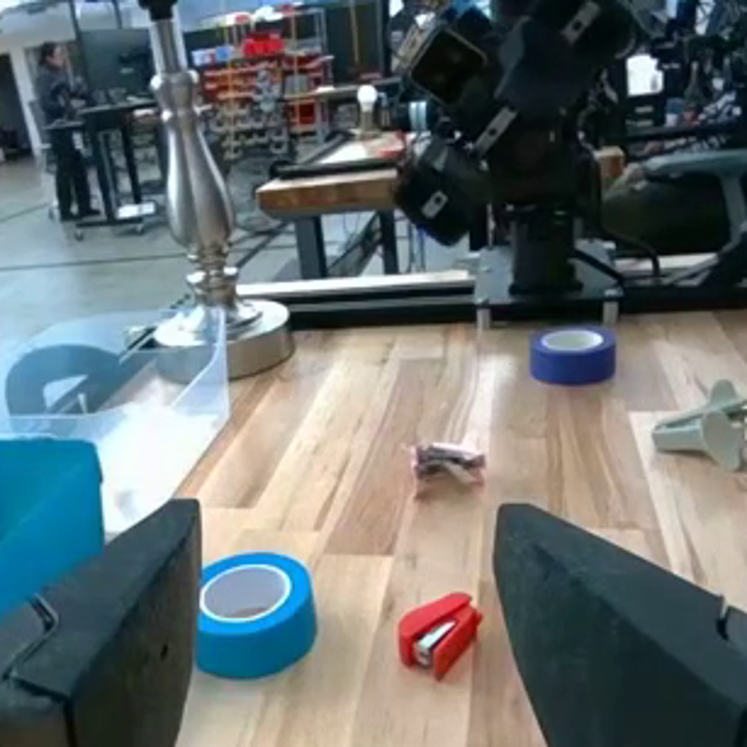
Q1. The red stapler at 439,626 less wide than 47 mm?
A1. Yes.

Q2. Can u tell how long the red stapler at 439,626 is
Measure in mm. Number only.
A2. 42

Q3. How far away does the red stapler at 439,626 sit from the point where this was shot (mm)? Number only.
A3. 350

